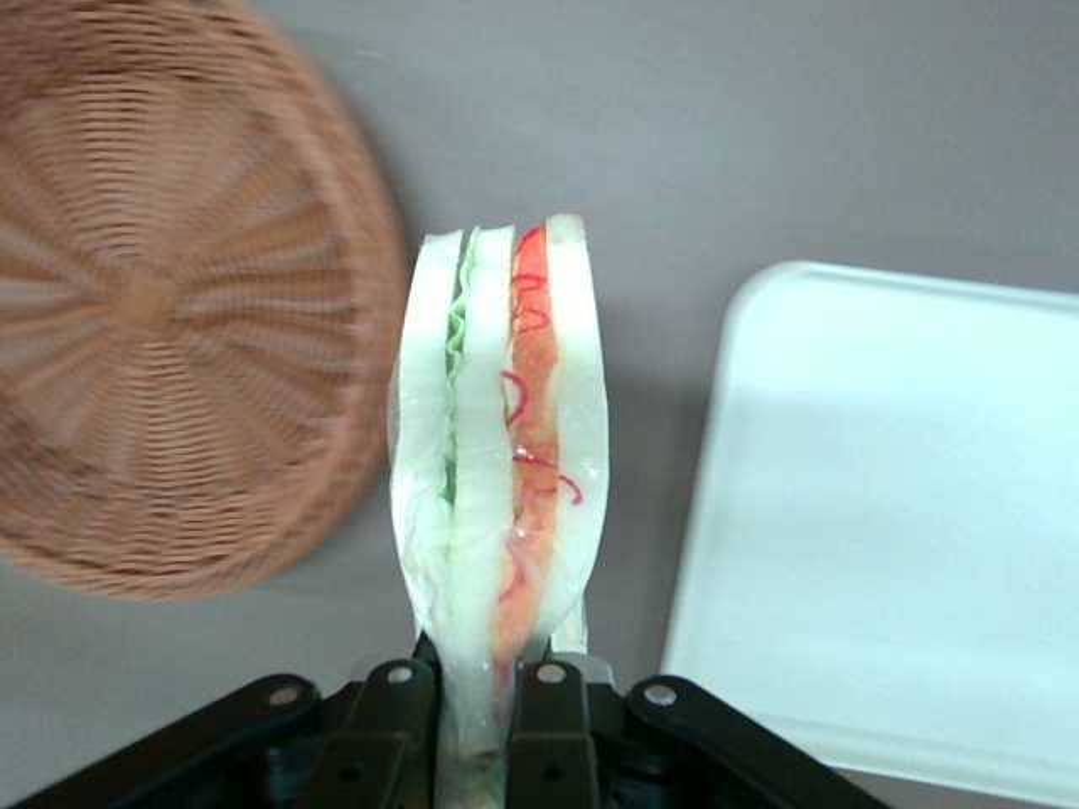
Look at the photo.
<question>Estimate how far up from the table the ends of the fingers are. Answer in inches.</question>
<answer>The drop is 7.3 inches.</answer>
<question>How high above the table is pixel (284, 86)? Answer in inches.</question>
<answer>Its height is 2.3 inches.</answer>
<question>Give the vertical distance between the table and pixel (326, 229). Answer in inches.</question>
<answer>Its height is 0.6 inches.</answer>
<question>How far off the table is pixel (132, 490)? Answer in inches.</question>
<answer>Its height is 0.7 inches.</answer>
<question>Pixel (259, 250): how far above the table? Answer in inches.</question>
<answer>Its height is 0.6 inches.</answer>
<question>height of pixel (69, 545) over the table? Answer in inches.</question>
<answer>Its height is 1.7 inches.</answer>
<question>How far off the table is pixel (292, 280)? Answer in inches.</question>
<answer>Its height is 0.6 inches.</answer>
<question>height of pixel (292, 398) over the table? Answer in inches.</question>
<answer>Its height is 0.6 inches.</answer>
